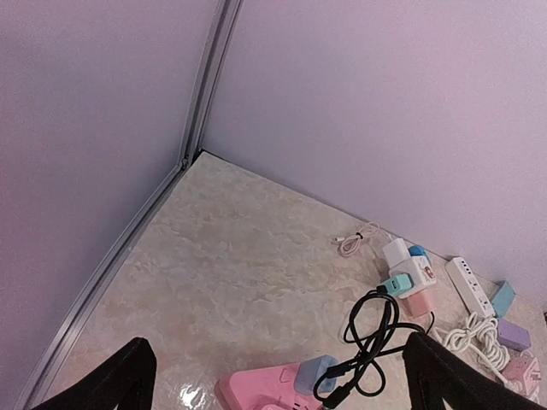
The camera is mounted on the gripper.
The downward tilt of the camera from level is 42 deg.
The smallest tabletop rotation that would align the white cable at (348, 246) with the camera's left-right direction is 30 deg.
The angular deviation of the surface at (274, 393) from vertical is 79 deg.
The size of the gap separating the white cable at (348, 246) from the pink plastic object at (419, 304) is 12.4 centimetres.
